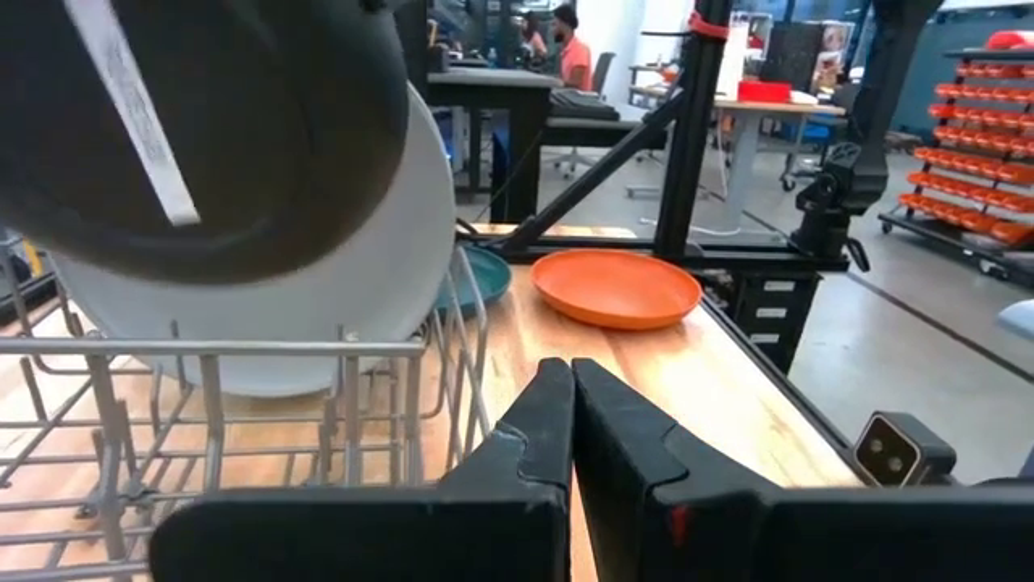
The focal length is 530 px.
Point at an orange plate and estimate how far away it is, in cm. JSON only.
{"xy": [619, 290], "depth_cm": 63.4}
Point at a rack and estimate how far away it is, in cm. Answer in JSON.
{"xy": [966, 209], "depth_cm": 310.4}
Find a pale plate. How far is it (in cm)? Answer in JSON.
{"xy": [364, 290], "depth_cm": 40.5}
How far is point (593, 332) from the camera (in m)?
0.543
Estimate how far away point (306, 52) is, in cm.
17.4
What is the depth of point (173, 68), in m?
0.167
